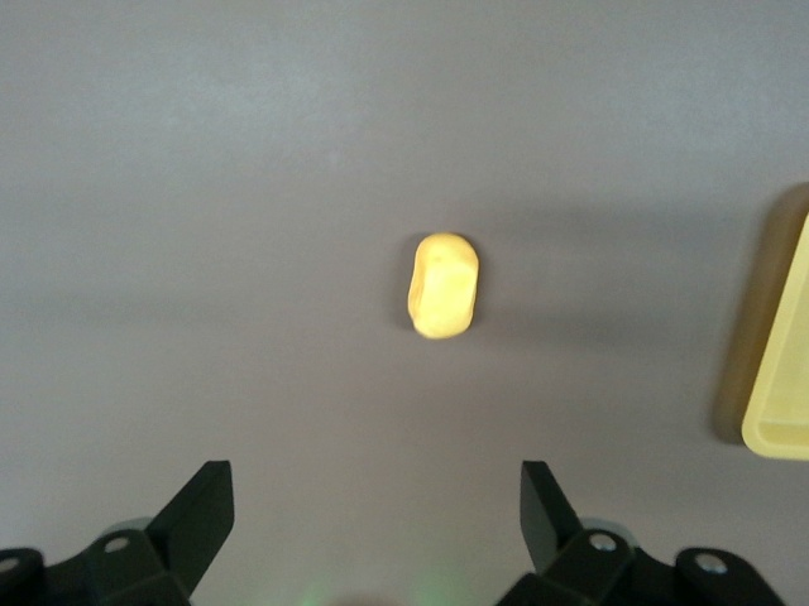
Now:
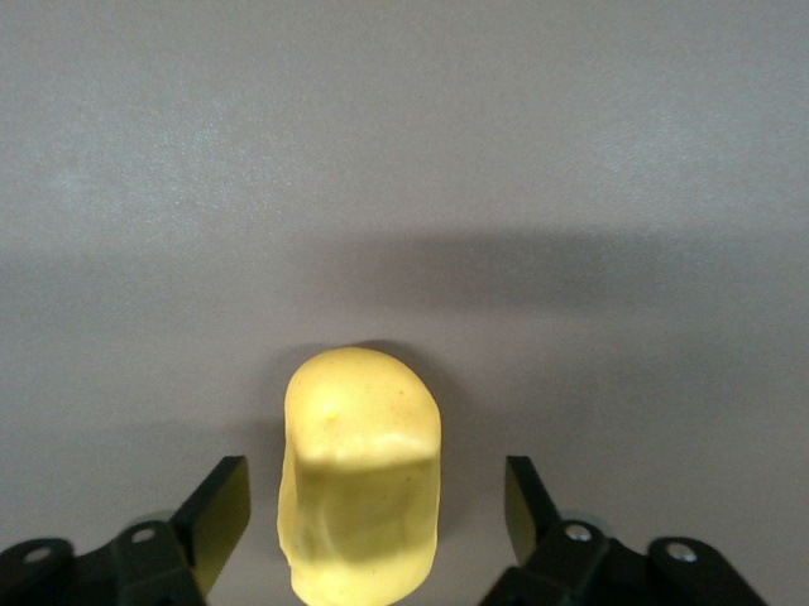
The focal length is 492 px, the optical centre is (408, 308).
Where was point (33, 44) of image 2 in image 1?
[339, 106]
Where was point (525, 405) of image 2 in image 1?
[526, 270]
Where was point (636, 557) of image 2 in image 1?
on the gripper
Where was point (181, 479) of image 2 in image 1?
[376, 290]
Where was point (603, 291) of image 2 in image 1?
[565, 221]
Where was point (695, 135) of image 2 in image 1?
[611, 155]
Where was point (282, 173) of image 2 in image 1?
[432, 163]
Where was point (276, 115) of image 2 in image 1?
[432, 138]
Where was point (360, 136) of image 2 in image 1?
[466, 149]
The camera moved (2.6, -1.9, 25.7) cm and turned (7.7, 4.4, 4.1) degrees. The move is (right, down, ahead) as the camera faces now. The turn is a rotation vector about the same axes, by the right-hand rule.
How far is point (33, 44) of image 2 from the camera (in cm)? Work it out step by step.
In image 1: (339, 106)
Lens distortion: small
With the camera's turn undone = (339, 106) rotated by (-7.7, -4.4, -4.1) degrees = (292, 184)
Parallax in x = 292 - 33 = 259 px
Pixels from centre = 292 - 408 = -116 px
Depth = (focal length * move right - pixels from centre * move ahead) / parallax = (492 * 2.6 - (-116) * 25.7) / 259 = (1279.2 - (-2981.2)) / 259 = 4260.4 / 259 = 16.4 cm
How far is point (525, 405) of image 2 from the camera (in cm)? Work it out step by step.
In image 1: (526, 270)
Lens distortion: small
With the camera's turn undone = (526, 270) rotated by (-7.7, -4.4, -4.1) degrees = (486, 329)
Parallax in y = 329 - 405 = -76 px
Pixels from centre = 329 - 308 = 21 px
Depth = (focal length * move down - pixels from centre * move ahead) / parallax = (492 * (-1.9) - 21 * 25.7) / (-76) = (-934.8 - 539.7) / (-76) = -1474.5 / (-76) = 19.4 cm
